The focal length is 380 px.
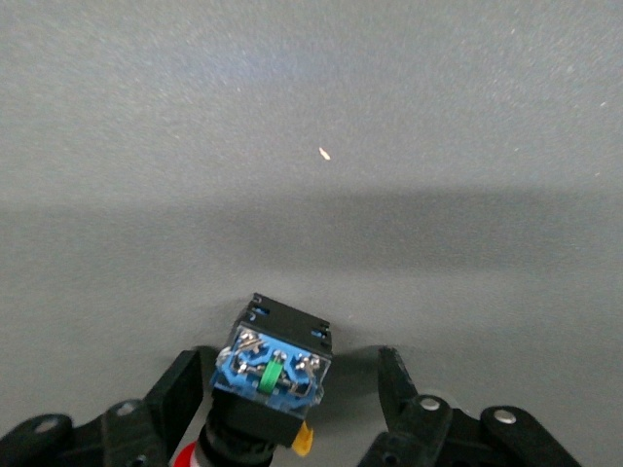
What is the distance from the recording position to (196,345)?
0.15 metres

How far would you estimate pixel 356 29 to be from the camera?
0.12 m

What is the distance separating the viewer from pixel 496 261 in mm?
144

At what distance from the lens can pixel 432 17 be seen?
0.407 ft

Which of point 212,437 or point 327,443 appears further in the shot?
point 327,443

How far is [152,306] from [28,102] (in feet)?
0.28

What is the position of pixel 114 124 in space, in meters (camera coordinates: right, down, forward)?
(-0.072, -0.041, 0.134)

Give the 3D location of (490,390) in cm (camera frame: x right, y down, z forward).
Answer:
(7.4, 6.4, 15.8)

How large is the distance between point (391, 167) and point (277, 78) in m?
0.05

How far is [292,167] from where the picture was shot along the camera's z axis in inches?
5.39

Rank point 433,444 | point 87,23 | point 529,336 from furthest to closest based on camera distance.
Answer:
point 529,336
point 87,23
point 433,444

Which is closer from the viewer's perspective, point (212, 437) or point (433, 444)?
point (433, 444)

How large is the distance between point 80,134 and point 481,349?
0.17 meters

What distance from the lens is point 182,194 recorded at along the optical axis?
0.14m

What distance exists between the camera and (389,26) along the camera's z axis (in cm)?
12.5

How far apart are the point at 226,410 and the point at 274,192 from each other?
0.255 ft

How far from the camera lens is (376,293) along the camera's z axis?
0.485ft

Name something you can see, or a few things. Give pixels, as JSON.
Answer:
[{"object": "red cap", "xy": [185, 455]}]
